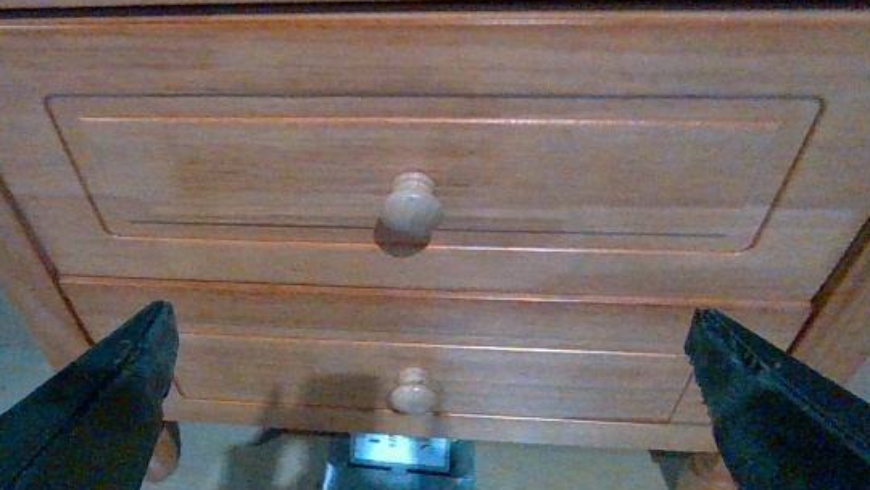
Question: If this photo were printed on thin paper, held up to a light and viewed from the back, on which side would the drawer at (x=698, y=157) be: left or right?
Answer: left

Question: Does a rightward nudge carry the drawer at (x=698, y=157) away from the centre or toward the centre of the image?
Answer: away from the centre

